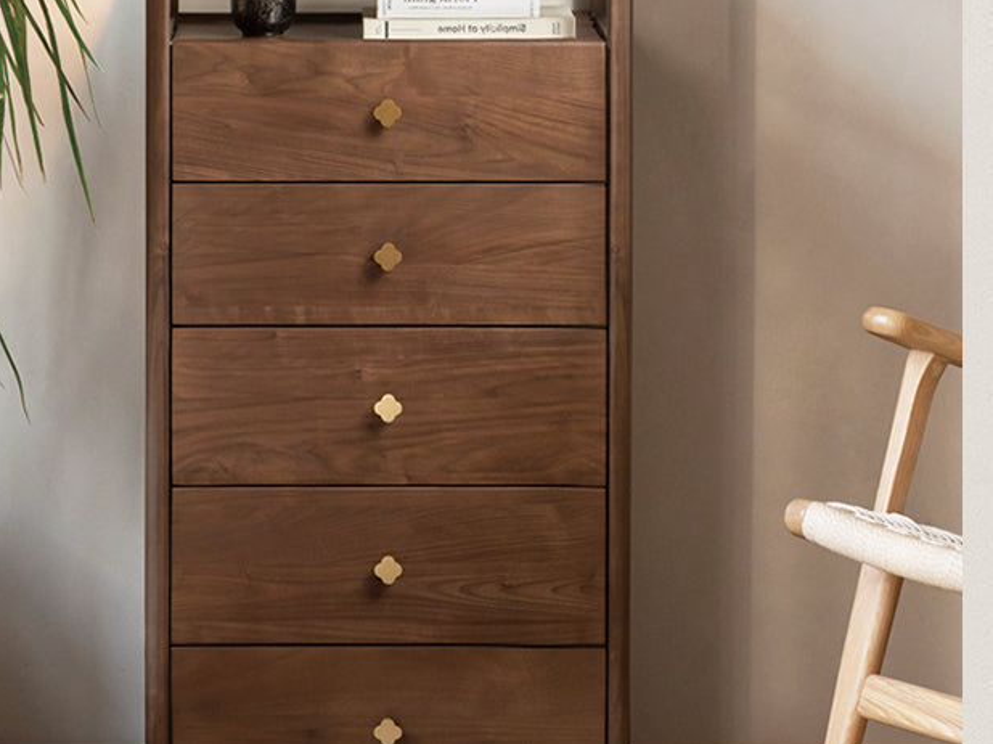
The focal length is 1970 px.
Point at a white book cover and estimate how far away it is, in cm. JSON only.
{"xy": [473, 26], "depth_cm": 247.7}
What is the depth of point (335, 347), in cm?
247.5
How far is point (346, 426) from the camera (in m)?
2.486
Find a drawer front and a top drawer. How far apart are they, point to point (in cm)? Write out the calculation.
Drawer front: pixel (373, 595), depth ~ 251.3 cm
Top drawer: pixel (420, 81), depth ~ 243.5 cm
Difference across the image ~ 64.4 cm
Depth difference = 251.3 - 243.5 = 7.8 cm
Total distance = sqrt(difference across the image**2 + depth difference**2) = sqrt(64.4**2 + 7.8**2) = 64.9 cm
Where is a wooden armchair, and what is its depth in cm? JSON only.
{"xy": [876, 592], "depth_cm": 233.6}
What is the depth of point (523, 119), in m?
2.446
